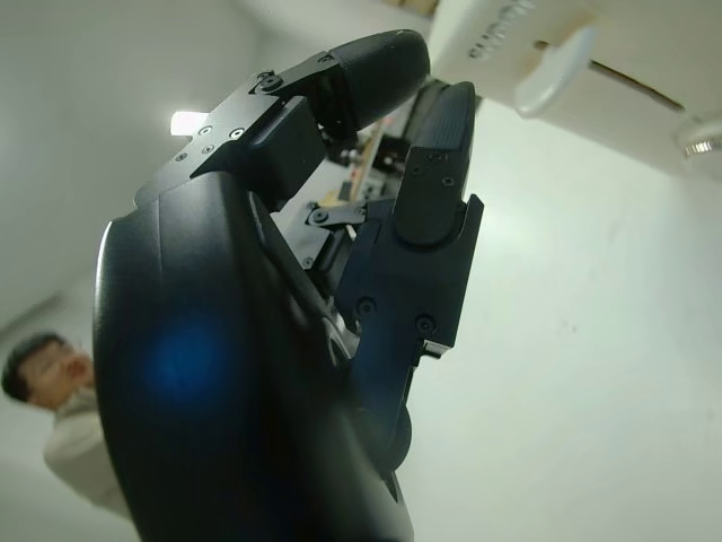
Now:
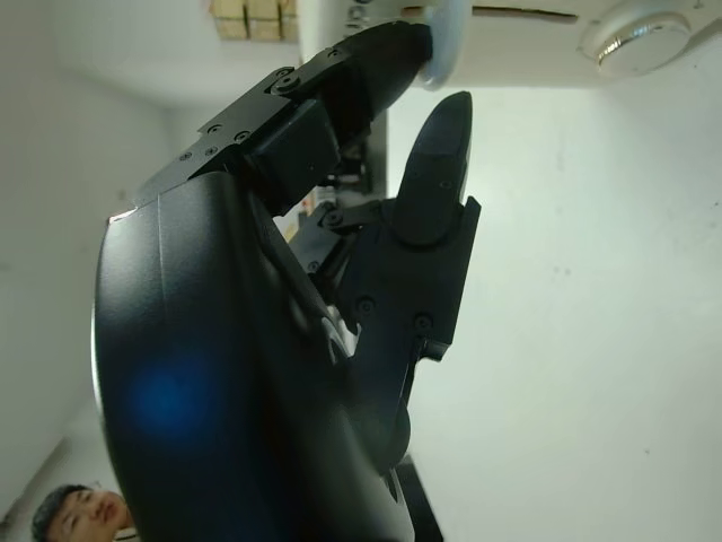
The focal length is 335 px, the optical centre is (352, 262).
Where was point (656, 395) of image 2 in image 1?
[601, 465]
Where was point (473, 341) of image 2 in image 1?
[460, 359]
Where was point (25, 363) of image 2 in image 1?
[55, 213]
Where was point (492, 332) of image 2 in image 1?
[481, 358]
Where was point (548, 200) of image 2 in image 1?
[587, 261]
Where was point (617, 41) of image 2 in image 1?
[707, 143]
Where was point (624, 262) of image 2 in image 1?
[628, 342]
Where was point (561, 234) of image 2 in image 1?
[584, 295]
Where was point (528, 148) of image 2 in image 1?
[590, 207]
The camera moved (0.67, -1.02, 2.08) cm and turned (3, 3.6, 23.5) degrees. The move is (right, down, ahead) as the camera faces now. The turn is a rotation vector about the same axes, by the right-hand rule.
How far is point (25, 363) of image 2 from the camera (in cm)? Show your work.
In image 1: (55, 213)
Lens distortion: small
With the camera's turn undone = (55, 213) rotated by (-3, -3.6, -23.5) degrees = (24, 362)
Parallax in x = 24 - 25 = -1 px, too small to triangulate
Estimated depth ~ 246.5 cm
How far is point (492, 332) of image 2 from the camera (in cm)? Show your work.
In image 1: (481, 358)
Lens distortion: small
With the camera's turn undone = (481, 358) rotated by (-3, -3.6, -23.5) degrees = (490, 319)
Parallax in y = 319 - 332 = -13 px
Pixels from centre = 319 - 262 = 57 px
Depth = (focal length * move down - pixels from centre * move ahead) / parallax = (335 * (-1.02) - 57 * 2.08) / (-13) = (-341.7 - 118.56) / (-13) = -460.26 / (-13) = 35.4 cm
